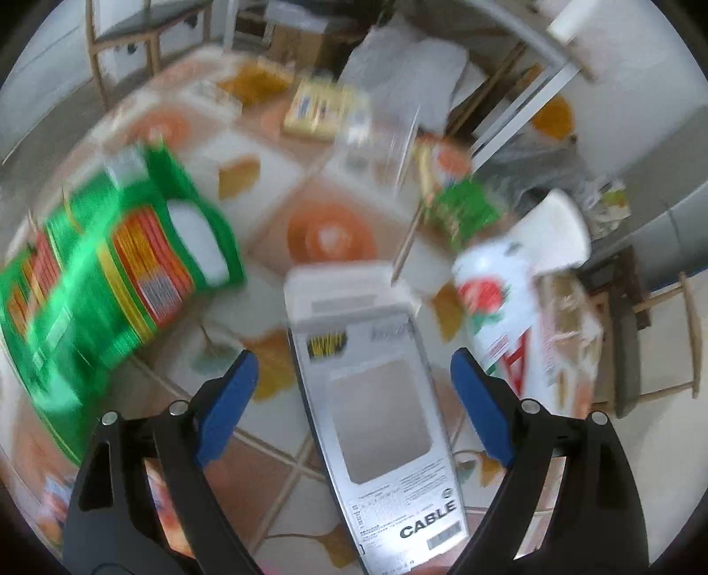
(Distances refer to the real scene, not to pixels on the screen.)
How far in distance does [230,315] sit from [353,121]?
201 mm

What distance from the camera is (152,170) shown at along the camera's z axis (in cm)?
12.4

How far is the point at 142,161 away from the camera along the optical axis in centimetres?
11.8

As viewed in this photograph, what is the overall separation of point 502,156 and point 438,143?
1.062 metres

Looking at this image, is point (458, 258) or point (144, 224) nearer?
point (144, 224)

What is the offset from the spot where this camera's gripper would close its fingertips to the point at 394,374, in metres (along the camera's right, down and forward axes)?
(0.022, 0.018, 0.017)

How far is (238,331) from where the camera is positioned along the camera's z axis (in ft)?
0.497

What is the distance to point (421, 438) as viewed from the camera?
0.137 metres

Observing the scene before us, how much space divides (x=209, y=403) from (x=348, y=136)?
0.240m

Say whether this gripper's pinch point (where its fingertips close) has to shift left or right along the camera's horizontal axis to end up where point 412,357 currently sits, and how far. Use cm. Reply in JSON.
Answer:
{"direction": "right", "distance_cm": 3.4}

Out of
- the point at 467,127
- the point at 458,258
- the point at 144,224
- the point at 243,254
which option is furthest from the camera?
the point at 467,127

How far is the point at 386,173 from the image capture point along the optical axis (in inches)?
9.50

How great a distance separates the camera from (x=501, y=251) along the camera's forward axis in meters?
0.169

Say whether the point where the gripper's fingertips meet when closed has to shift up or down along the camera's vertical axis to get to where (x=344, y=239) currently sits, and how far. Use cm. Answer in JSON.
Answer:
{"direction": "up", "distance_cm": 6.7}

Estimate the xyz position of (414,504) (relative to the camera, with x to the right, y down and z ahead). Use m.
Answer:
(0.035, 0.132, 0.119)

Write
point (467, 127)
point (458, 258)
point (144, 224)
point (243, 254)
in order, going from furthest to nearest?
point (467, 127) > point (458, 258) > point (243, 254) > point (144, 224)

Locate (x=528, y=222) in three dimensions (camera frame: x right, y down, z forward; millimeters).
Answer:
(161, -56, 213)

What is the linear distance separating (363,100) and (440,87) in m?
0.984

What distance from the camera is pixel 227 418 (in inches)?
3.05

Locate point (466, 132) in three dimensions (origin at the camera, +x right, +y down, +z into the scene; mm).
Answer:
(573, -776, 1175)

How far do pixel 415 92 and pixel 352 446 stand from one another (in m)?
1.244

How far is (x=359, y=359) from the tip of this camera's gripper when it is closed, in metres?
0.013

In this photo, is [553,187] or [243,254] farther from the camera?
[553,187]

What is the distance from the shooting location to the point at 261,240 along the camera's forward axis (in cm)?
17.7

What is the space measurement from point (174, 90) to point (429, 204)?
0.306 meters

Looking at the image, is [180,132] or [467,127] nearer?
[180,132]

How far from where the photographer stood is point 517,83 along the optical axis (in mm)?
786
